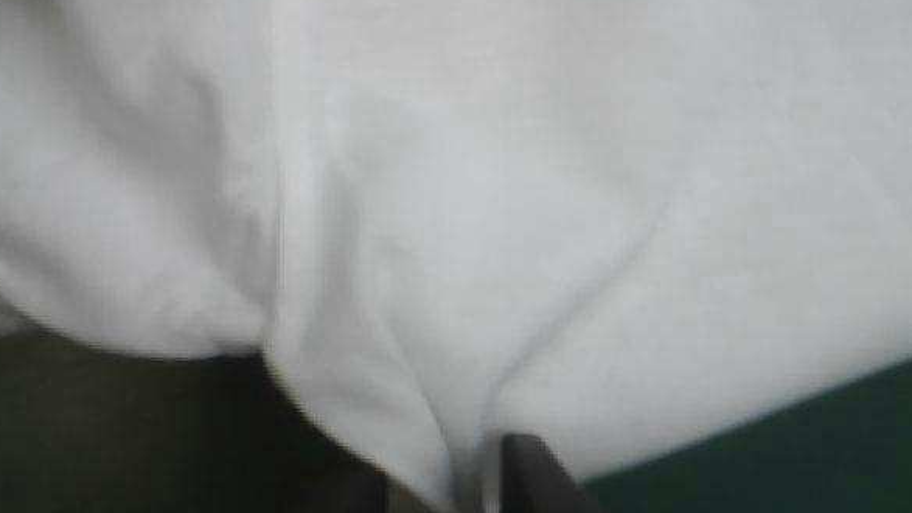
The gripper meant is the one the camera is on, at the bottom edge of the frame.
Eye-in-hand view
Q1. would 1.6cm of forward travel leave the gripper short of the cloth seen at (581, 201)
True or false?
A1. true

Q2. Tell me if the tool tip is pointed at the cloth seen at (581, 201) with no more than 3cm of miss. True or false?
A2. false

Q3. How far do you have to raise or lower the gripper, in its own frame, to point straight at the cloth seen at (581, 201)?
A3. up 3.7cm

